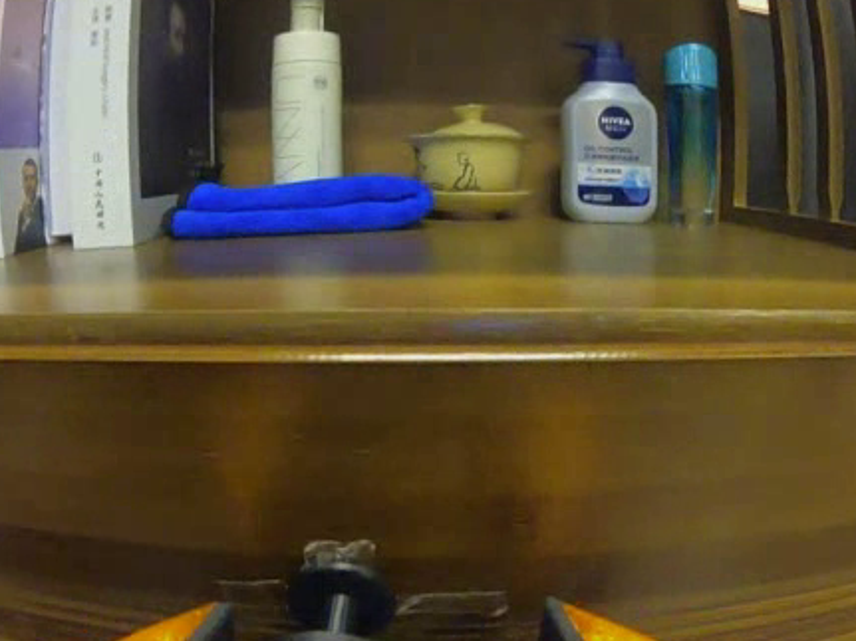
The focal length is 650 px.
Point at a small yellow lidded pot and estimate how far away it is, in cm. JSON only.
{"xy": [471, 157], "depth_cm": 38.3}
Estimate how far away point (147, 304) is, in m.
0.165
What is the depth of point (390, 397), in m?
0.152
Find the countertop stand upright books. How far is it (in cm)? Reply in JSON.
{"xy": [108, 68], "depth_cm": 27.5}
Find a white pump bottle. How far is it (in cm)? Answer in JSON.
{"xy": [306, 78], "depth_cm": 35.9}
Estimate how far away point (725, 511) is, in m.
0.158
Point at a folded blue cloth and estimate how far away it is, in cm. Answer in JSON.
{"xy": [300, 207], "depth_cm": 33.2}
